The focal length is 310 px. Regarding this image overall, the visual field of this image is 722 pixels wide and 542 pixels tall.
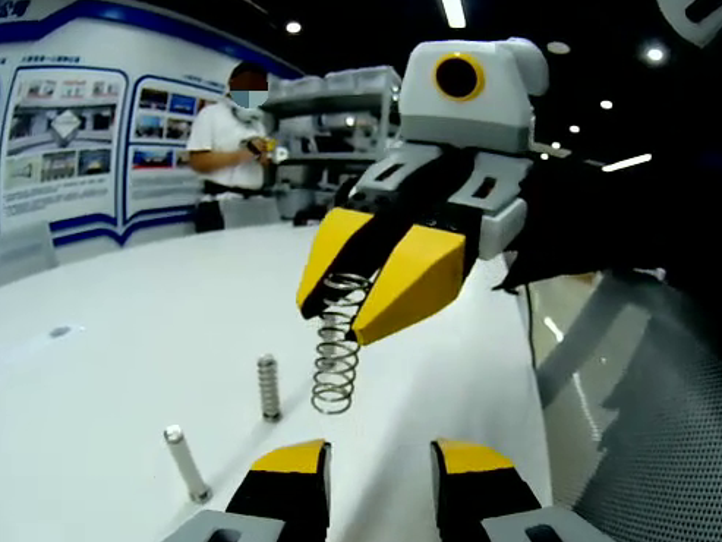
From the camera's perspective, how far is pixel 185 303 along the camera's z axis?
0.45 m

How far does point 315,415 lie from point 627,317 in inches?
12.22

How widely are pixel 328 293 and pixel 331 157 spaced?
8.046ft

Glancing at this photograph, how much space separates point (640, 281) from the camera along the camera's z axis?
0.714 ft

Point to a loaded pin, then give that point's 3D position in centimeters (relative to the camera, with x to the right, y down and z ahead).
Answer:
(270, 387), at (-7.0, 8.7, 21.6)

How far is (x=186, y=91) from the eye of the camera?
77.05 inches

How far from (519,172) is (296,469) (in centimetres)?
15.9

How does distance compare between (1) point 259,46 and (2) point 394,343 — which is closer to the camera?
(2) point 394,343

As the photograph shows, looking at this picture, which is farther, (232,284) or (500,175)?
(232,284)

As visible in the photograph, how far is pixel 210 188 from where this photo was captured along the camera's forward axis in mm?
1472

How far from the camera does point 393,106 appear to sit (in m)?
2.43

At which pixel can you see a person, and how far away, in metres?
(227, 141), 1.377 metres

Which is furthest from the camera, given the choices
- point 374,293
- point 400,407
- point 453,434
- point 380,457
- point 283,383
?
point 283,383

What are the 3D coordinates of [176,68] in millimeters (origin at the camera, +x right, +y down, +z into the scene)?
(-1482, -1658, 1768)

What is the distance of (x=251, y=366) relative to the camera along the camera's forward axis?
0.30 m

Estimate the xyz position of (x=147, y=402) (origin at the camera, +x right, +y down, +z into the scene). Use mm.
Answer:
(-197, 113, 215)

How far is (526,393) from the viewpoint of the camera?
0.895 feet

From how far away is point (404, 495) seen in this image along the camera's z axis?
160mm

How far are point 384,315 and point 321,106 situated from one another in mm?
3057

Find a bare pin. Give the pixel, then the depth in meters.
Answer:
(186, 462), 0.127 meters
